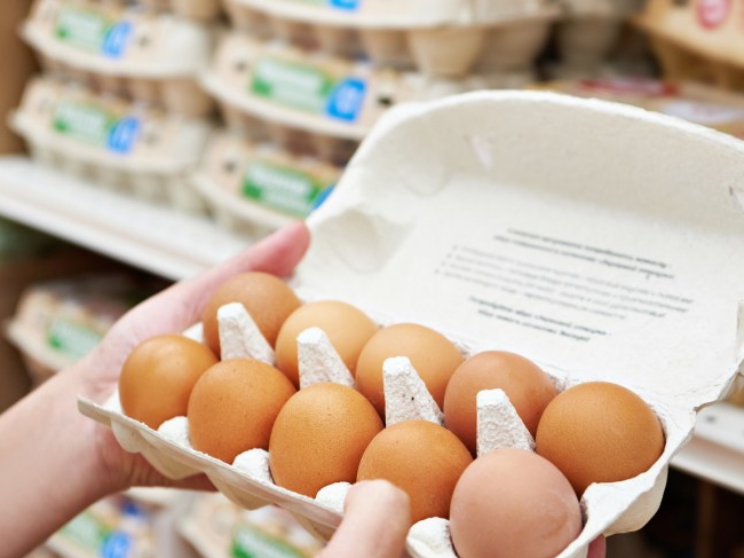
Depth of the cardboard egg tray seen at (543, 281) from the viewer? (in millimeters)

727 millimeters.

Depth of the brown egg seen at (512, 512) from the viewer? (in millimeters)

592 millimeters.

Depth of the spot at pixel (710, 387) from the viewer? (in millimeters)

647 millimeters.

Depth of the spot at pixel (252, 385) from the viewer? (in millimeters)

670 millimeters.

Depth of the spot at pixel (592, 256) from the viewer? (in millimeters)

722 millimeters.

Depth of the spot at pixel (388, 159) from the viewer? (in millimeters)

774 millimeters.

